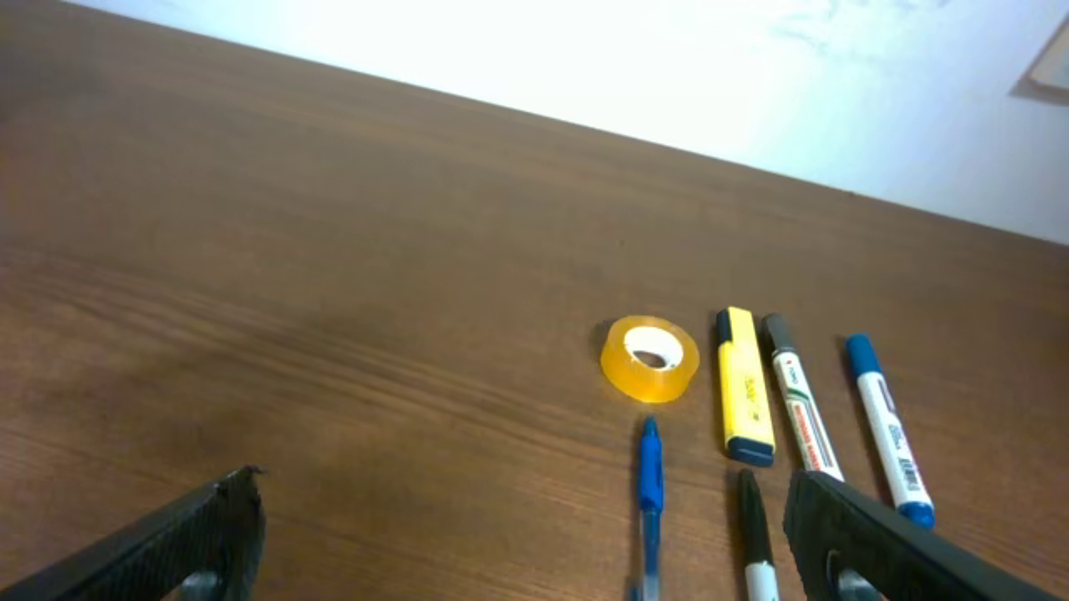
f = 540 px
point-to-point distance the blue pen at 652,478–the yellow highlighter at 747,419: 0.071 metres.
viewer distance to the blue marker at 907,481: 0.279 metres.
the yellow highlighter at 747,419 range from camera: 0.296 metres.
